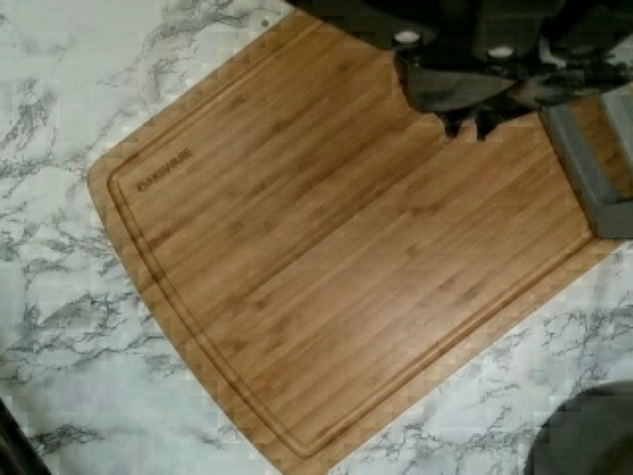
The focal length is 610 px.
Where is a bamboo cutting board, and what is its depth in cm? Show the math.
Position in the image: (329, 258)
Endpoints: (230, 64), (456, 366)
Apparent size = √((456 - 230)² + (366 - 64)²) = 377 px
Real size ≈ 28.7 cm
Distance from the camera = focal length · real size / apparent size = 610 · 28.7 / 377 = 46.4 cm
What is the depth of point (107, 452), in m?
0.461
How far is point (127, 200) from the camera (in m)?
0.474
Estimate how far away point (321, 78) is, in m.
0.472
